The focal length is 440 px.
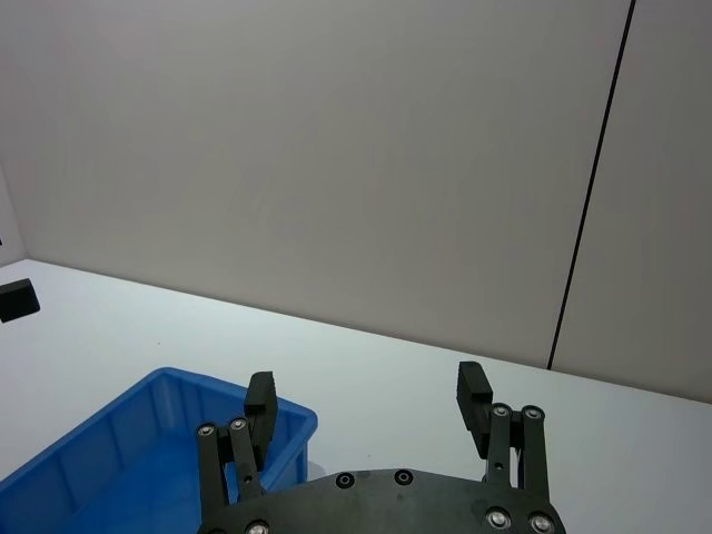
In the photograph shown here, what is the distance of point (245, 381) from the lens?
534 millimetres

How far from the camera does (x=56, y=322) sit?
64.3 centimetres

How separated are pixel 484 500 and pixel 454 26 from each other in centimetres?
49.2

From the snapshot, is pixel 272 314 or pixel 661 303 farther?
pixel 272 314

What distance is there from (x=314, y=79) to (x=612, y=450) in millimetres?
535

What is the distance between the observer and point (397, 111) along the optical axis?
52.2cm

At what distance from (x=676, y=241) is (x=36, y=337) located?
0.811m

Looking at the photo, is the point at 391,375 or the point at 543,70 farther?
the point at 391,375

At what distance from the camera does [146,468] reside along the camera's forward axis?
1.321 ft

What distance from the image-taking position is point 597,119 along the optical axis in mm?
451

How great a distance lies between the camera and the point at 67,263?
2.753ft

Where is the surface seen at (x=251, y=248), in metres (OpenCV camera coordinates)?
(-0.156, -0.029, 0.671)

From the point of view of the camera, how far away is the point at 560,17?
17.06 inches

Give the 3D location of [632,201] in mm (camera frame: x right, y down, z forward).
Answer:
(298, -70, 465)

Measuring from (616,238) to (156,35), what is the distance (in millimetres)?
640

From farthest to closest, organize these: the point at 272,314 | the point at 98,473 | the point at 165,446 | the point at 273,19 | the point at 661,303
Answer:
1. the point at 272,314
2. the point at 273,19
3. the point at 661,303
4. the point at 165,446
5. the point at 98,473

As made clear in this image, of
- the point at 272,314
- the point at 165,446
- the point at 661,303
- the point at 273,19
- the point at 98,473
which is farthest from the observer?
the point at 272,314

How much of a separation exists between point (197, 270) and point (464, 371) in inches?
25.27

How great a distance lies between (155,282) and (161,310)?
0.105 metres

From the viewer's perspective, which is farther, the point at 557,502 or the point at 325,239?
the point at 325,239

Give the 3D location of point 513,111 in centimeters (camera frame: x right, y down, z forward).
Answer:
(17.4, -17.1, 47.7)

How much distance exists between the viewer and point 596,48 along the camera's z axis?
1.415ft

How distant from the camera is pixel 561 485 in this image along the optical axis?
403 mm
